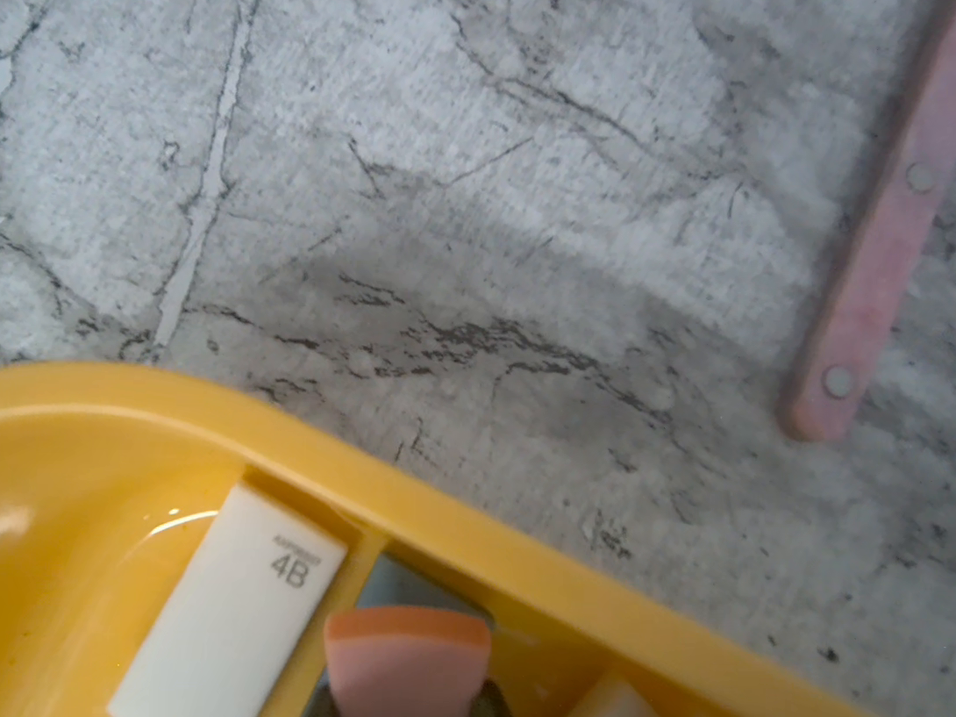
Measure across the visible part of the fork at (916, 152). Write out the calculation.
Actual size ~ 1.4 cm
Endpoints: (893, 143), (954, 168)
Apparent size = sqrt((954 - 893)**2 + (168 - 143)**2) = 66 px
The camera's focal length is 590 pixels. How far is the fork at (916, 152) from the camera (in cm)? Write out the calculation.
Depth = focal length * actual size / apparent size = 590 * 1.4 / 66 = 12.5 cm
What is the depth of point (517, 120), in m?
0.139
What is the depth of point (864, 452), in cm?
12.8
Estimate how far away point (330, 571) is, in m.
0.111
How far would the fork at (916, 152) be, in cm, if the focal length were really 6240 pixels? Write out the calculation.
Depth = focal length * actual size / apparent size = 6240 * 1.4 / 66 = 132.4 cm
